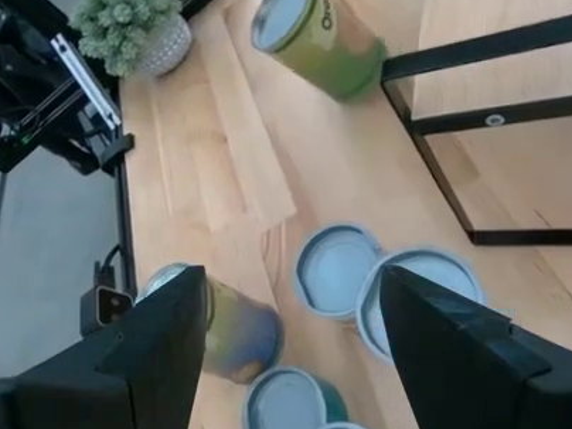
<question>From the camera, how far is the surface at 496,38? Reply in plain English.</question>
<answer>Looking through the camera, the surface at 496,38 is about 16.3 centimeters away.</answer>
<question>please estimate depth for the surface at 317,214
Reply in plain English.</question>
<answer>In camera coordinates, the surface at 317,214 has a depth of 39.9 centimeters.</answer>
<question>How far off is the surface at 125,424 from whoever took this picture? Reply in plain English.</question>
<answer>From the lens, the surface at 125,424 is about 5.7 centimeters away.</answer>
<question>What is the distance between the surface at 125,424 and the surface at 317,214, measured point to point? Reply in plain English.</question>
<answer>Taking depth into account, the surface at 125,424 and the surface at 317,214 are 34.6 centimeters apart.</answer>
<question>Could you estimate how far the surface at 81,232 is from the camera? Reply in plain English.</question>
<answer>The camera is separated from the surface at 81,232 by 199.9 centimeters.</answer>
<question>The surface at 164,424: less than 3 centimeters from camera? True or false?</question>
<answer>False</answer>
